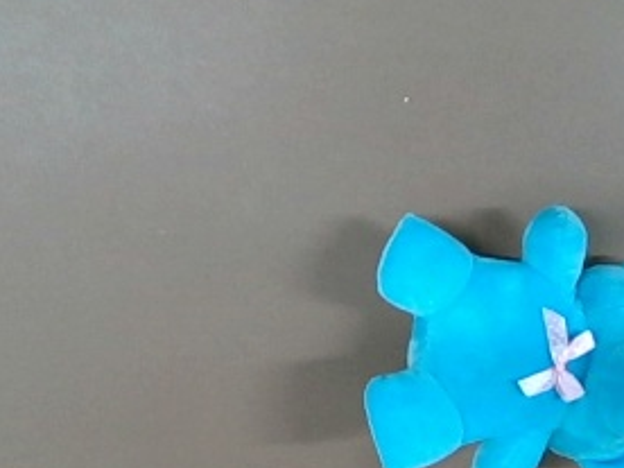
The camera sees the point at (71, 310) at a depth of 55.8 centimetres.
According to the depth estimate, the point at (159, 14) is 53.2 centimetres from the camera.
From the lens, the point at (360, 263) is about 55.8 centimetres away.
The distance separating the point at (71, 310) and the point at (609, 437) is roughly 33.7 centimetres.
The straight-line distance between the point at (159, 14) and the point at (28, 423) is 27.7 centimetres.
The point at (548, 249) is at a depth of 51.5 centimetres.
